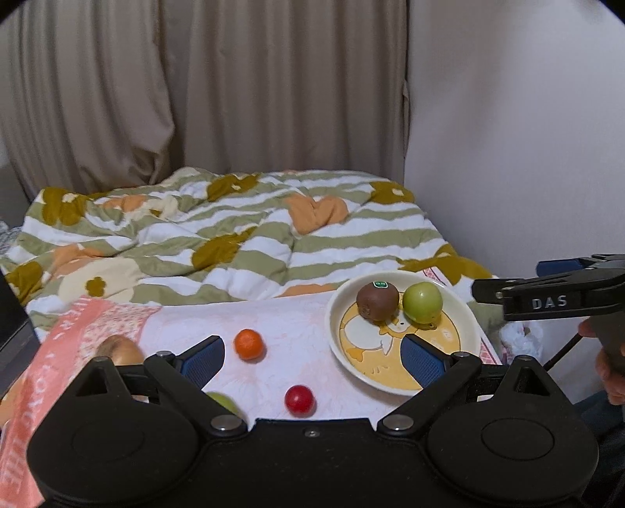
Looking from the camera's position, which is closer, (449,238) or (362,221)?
(362,221)

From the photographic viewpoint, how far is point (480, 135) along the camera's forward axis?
2.538ft

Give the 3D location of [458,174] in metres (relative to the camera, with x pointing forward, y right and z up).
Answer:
(0.946, 0.536, 0.367)

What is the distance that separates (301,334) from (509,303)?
26.1cm

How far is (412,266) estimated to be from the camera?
66.2 cm

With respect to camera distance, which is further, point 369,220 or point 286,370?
point 369,220

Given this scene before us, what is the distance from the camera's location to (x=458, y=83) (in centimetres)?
79.1

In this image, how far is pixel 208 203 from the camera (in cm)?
104.1

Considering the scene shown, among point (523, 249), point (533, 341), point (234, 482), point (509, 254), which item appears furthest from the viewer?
point (509, 254)

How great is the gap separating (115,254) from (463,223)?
122.0 centimetres

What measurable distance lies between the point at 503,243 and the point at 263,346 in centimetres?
81.2

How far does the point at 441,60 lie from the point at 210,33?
0.968m

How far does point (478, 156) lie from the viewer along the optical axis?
0.814 metres

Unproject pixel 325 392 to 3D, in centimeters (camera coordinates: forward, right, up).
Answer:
(30.4, 1.4, -13.2)

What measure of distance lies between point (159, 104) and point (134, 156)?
0.288 metres

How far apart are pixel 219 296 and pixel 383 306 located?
1.282 ft

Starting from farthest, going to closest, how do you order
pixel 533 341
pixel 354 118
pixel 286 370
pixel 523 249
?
pixel 354 118, pixel 523 249, pixel 533 341, pixel 286 370

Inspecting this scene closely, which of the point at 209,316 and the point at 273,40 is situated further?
the point at 273,40

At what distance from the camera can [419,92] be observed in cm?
104.7

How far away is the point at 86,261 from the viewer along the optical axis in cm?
70.9

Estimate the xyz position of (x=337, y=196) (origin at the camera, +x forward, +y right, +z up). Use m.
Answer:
(1.017, 0.085, 0.271)

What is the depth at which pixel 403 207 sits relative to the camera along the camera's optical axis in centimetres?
100.3

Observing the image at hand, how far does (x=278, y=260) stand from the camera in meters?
0.750
